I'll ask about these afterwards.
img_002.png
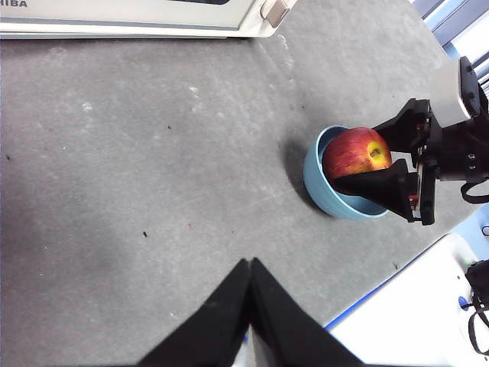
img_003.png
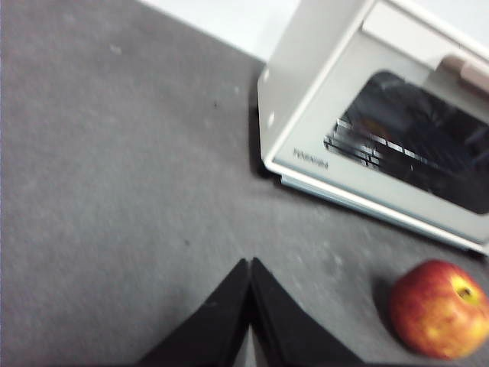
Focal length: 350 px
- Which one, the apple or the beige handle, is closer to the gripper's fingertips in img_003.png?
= apple
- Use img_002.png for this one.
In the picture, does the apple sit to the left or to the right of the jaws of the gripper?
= right
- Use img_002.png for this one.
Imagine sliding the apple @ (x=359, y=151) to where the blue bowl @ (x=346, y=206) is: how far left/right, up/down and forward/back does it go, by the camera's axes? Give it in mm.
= 17 to the left, then 61 down, then 13 back
